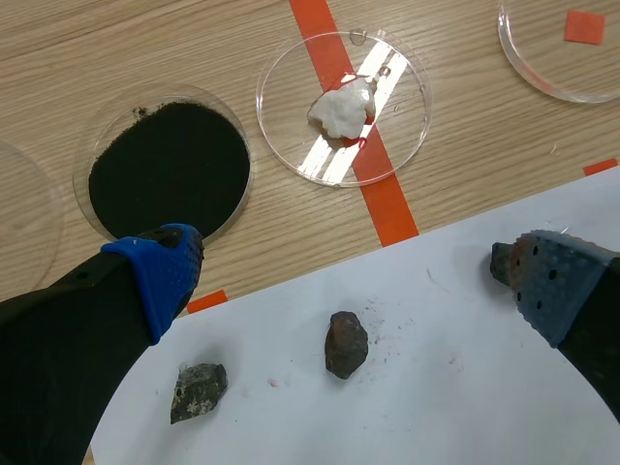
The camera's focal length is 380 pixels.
Which would the camera see as farther away: the point at <301, 185> or the greyer mineral at <199, 390>?
A. the point at <301, 185> B. the greyer mineral at <199, 390>
A
How far back from the lens is the white paper sheet at <436, 408>?
A. 33.4 cm B. 9.6 cm C. 5.1 cm D. 17.9 cm
D
is the point at <254, 121> further away than 12 cm from cam
A. No B. Yes
B
